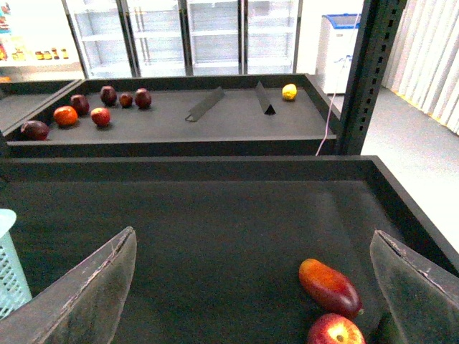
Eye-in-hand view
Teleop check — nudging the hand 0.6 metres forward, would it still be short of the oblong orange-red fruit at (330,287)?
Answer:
No
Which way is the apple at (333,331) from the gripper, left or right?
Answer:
Right
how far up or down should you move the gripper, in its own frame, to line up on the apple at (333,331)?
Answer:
32.0 centimetres down
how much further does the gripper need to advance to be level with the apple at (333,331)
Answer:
15.9 centimetres
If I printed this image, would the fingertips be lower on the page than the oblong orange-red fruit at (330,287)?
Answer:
No
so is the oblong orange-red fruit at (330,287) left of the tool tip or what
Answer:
No
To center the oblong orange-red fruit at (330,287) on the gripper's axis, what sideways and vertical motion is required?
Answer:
16.0 centimetres right and 32.9 centimetres down
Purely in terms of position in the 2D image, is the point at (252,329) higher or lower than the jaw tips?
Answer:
Lower
